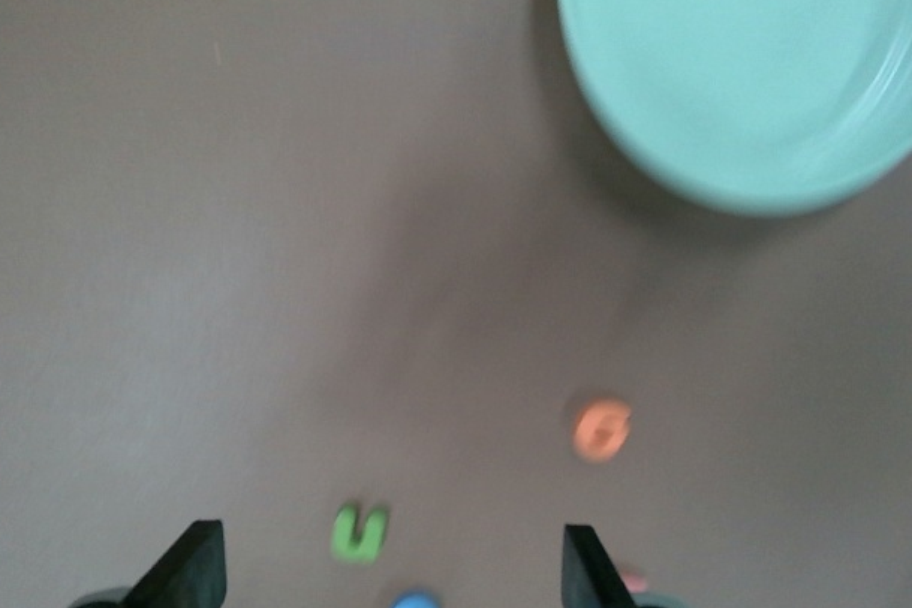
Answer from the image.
how far do the fingers have to go forward to get to the blue plate at column 754, row 86
Answer:
12.0 centimetres
Robot, how far up or down in your own frame do you need to shift to line up with the blue plate at column 754, row 86?
Answer:
up: 15.9 centimetres
What's the left-right separation from the fingertips to the blue plate at column 754, row 86?
Answer:
right: 15.9 centimetres
